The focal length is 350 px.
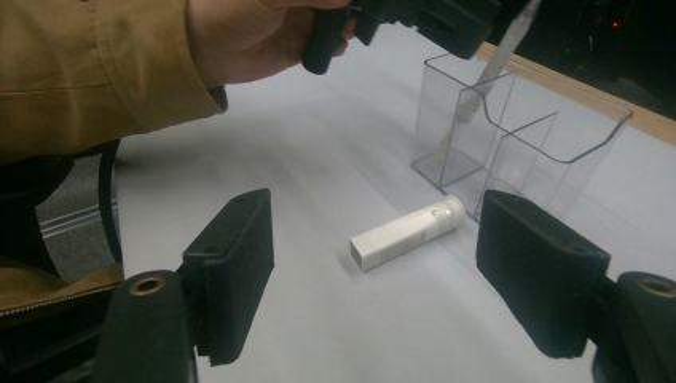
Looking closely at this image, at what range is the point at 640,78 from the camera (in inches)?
63.00

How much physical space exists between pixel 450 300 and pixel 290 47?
0.23 m

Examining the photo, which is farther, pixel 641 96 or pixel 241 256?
pixel 641 96

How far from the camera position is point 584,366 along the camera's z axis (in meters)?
0.20

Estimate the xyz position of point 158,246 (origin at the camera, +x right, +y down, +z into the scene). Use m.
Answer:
(-0.138, 0.043, 0.265)

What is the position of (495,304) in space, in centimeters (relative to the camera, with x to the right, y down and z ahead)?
(10.3, 7.4, 22.8)

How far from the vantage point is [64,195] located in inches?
53.74

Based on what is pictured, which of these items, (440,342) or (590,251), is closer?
(590,251)

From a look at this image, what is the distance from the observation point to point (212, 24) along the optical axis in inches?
9.78

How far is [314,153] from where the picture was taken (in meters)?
0.35

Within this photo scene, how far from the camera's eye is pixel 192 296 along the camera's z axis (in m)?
0.07

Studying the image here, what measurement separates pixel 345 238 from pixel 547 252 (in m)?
0.20

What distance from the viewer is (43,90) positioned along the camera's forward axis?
25.4 centimetres

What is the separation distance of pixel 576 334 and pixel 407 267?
0.18 metres

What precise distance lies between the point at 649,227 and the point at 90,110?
0.45 metres

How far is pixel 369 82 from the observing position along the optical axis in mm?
463

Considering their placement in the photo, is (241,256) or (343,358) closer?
(241,256)

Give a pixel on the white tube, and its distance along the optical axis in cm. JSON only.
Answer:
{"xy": [407, 233], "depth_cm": 24.5}
